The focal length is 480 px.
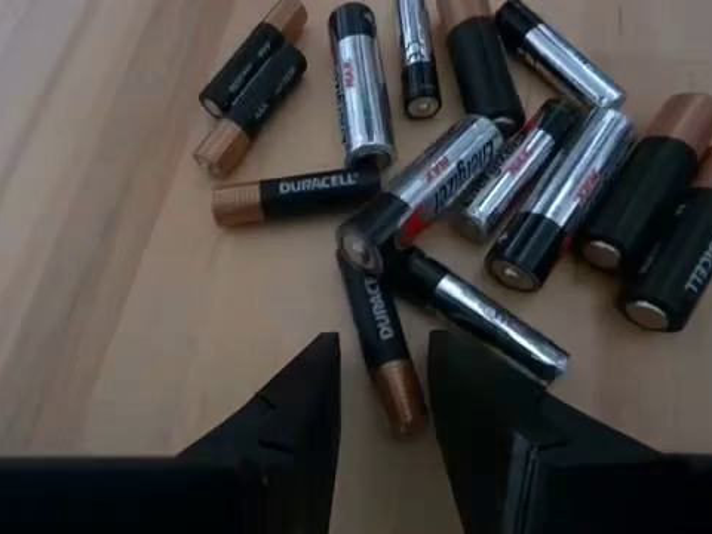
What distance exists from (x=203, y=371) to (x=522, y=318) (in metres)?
0.07

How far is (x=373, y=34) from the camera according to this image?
0.13 m

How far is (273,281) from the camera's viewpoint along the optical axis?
11.9cm

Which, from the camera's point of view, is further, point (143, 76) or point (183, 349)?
point (143, 76)

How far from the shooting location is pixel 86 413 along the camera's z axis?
108 mm

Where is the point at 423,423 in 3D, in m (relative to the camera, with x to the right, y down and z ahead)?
(0.014, 0.034, 0.103)

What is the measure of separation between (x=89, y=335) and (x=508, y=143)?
115 millimetres

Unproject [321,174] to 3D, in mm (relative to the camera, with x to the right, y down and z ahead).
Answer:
(-9, -23, 120)

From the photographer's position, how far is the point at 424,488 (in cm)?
10.1

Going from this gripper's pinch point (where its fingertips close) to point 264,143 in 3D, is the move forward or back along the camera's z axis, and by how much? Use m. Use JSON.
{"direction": "forward", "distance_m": 0.024}

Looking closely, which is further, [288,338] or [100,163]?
[100,163]

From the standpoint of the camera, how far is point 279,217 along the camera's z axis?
0.397ft

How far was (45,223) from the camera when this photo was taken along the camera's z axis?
127 mm

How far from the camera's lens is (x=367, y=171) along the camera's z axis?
0.391 feet

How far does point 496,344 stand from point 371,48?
84 mm

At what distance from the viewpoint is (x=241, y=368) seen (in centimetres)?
11.1

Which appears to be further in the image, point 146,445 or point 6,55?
point 6,55

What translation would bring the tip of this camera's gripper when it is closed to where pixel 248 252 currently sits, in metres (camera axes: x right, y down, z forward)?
(-0.032, -0.024, 0.012)

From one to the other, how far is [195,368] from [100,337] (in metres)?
0.03

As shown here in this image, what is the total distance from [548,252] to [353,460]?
6.2cm

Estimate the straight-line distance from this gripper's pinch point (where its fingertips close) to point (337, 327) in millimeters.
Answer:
12

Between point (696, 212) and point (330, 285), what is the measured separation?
83 mm

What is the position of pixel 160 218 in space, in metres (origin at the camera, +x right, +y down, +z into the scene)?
(-0.052, -0.013, 0.126)

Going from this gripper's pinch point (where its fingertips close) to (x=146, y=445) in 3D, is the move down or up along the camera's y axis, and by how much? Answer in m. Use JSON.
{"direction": "down", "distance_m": 0.020}

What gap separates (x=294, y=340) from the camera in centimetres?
11.3
